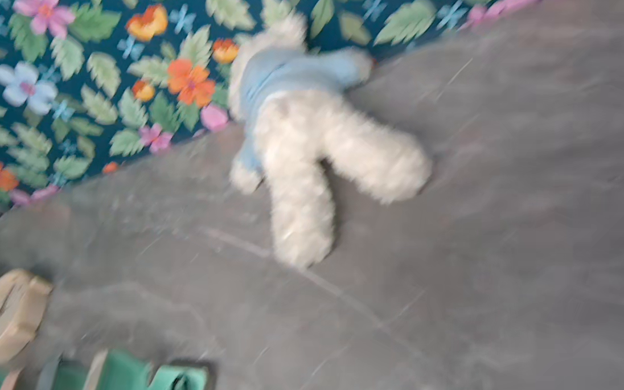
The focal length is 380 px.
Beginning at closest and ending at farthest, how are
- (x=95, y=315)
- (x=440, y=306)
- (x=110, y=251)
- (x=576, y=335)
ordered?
(x=576, y=335)
(x=440, y=306)
(x=95, y=315)
(x=110, y=251)

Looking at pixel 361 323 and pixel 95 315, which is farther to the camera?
pixel 95 315

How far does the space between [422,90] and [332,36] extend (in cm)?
13.3

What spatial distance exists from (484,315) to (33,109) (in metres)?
0.679

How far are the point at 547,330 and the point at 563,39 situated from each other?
30.3 cm

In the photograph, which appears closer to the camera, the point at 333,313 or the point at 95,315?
the point at 333,313

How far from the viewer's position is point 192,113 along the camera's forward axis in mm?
595

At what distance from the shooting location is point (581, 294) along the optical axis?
0.321 m

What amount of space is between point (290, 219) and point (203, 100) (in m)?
0.295

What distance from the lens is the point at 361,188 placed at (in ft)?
1.308

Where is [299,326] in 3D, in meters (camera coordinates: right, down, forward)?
(-0.014, 0.121, 0.378)

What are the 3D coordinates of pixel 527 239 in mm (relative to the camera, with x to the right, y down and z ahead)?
(178, 36, 355)

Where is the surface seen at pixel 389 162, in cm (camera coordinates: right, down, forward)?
(7.0, -2.8, 37.9)

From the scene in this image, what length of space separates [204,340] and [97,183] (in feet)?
1.425

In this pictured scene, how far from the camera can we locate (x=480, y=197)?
0.390 m

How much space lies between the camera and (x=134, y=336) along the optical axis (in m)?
0.445

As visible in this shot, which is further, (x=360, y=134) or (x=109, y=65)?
(x=109, y=65)

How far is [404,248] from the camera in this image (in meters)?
0.384

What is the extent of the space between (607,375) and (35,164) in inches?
32.62

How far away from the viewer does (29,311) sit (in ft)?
1.647

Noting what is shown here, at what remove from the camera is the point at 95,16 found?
18.54 inches

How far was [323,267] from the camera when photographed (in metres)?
0.403

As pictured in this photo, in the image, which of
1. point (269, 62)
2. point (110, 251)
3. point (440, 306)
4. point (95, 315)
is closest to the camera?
point (440, 306)
